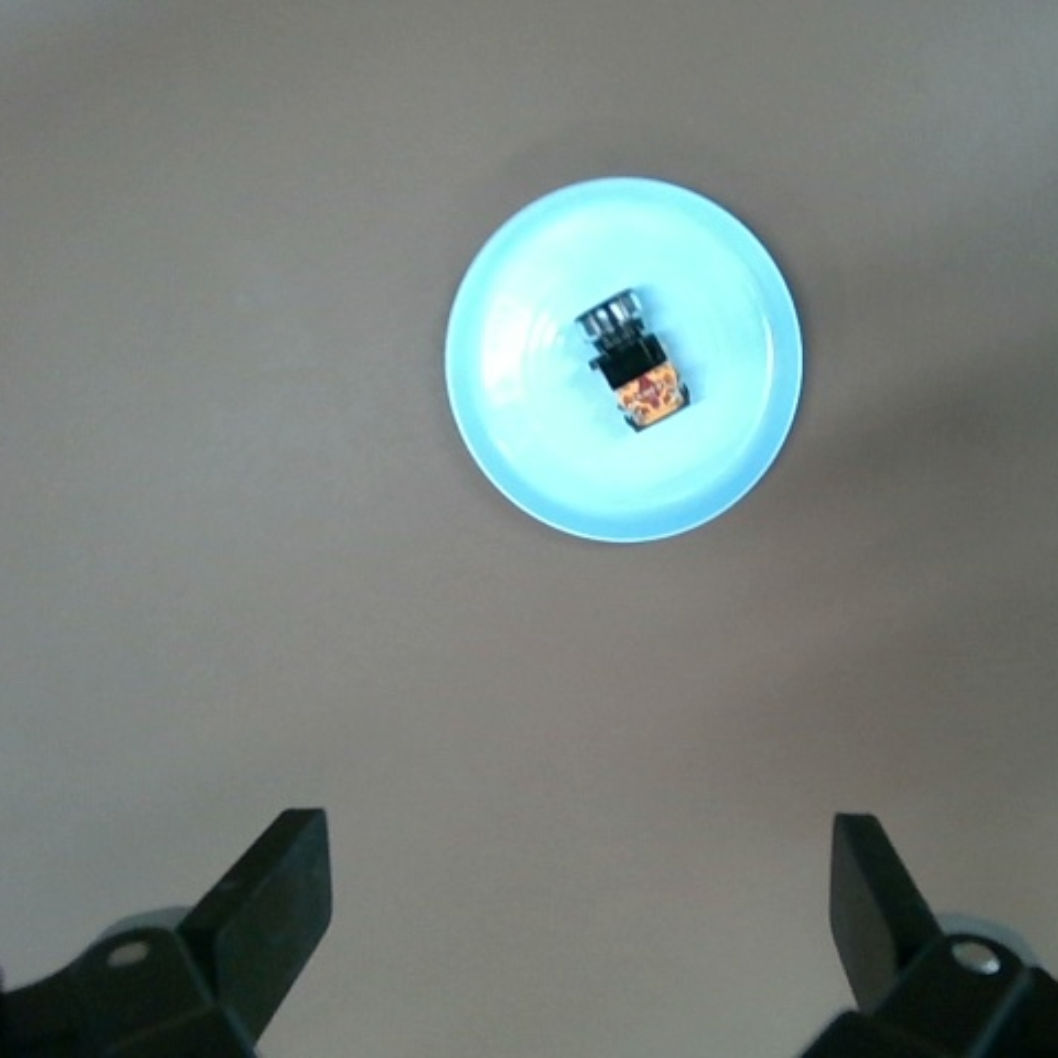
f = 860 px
Input: Would a 0.09 m slot accommodate the light blue plate at pixel [545, 430] widthwise?
Output: Nope
Input: The light blue plate at pixel [545, 430] — depth?
Output: Approximately 0.463 m
